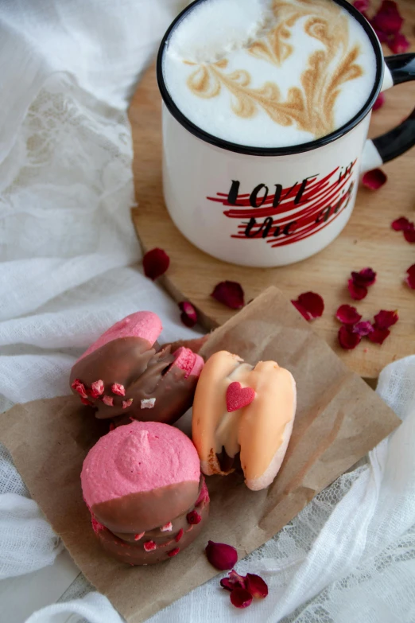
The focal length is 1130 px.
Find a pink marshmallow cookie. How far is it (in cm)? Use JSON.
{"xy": [138, 461], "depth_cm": 41.2}
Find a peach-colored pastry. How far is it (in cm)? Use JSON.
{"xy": [242, 418], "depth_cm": 42.9}
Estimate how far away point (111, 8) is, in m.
0.523
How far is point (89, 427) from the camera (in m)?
0.460
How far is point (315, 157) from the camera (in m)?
0.448
